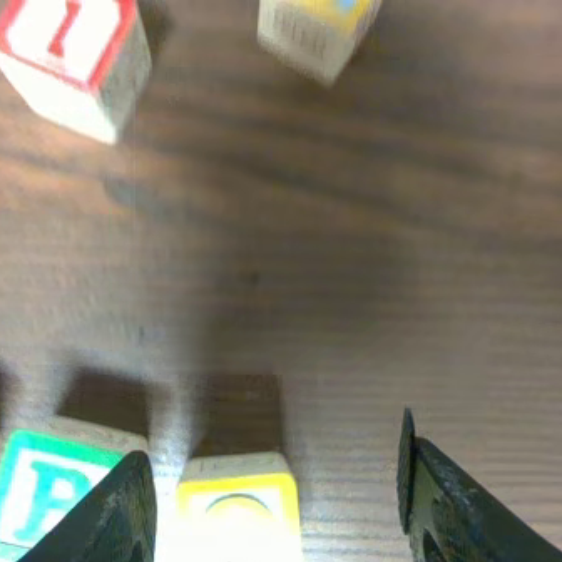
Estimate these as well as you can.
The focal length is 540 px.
Input: If the block @ (69, 51) were knocked straight sideways toward the closer of the photo's left and right edges, which edge would it head for, right or left?
Output: Left.
Input: If a marble started at the block @ (69, 51) and rolled straight toward the left edge of the photo, would it cross the photo's centre line?
Output: No.
